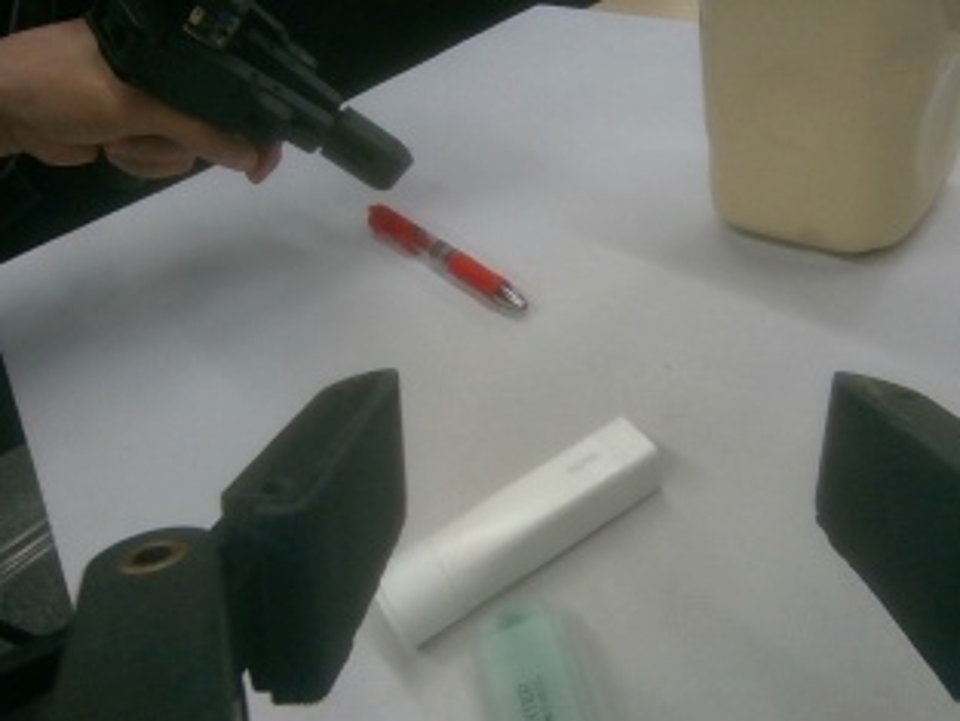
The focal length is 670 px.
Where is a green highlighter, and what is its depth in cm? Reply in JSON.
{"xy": [538, 679], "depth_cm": 15.9}
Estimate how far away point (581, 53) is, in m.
0.500
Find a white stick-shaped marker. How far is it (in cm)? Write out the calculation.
Pixel: (526, 523)
Opposite edges: (385, 615), (651, 439)
Size in pixels = sqrt((651 - 385)**2 + (615 - 439)**2) = 319 px
Real size ~ 8.8 cm
Distance = focal length * real size / size in pixels = 670 * 8.8 / 319 = 18.5 cm
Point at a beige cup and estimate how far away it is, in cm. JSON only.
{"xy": [835, 115], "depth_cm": 22.7}
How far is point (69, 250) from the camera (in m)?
0.431
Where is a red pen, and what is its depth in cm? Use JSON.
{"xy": [449, 259], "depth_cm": 31.7}
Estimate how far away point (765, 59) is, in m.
0.229
